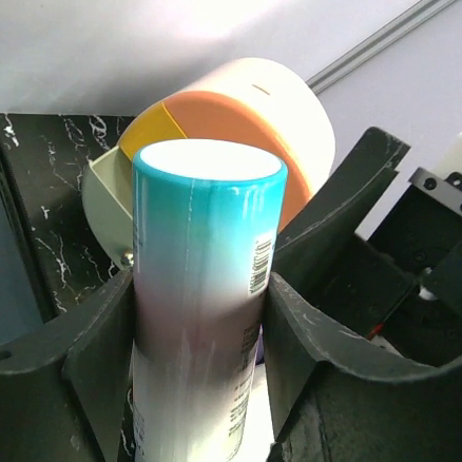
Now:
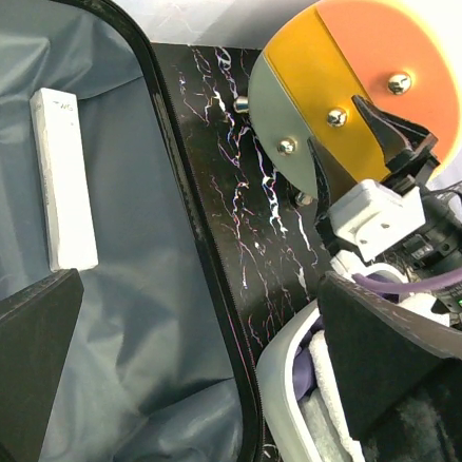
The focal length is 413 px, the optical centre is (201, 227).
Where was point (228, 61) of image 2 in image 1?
[103, 129]
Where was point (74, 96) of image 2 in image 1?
out of view
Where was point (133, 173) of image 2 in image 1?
out of view
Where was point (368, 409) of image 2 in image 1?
on the gripper
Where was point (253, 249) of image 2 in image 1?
hidden
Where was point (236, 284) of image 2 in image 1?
hidden
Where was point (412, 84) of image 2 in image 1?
hidden
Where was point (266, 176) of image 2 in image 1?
hidden
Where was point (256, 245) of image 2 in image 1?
hidden
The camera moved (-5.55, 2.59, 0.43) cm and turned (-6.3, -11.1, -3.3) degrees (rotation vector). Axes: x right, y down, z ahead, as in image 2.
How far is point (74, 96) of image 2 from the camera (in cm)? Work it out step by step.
In image 1: out of view, so can't triangulate
Depth ≈ 38.3 cm
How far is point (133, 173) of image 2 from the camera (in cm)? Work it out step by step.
In image 1: out of view, so can't triangulate
Depth ≈ 36.6 cm
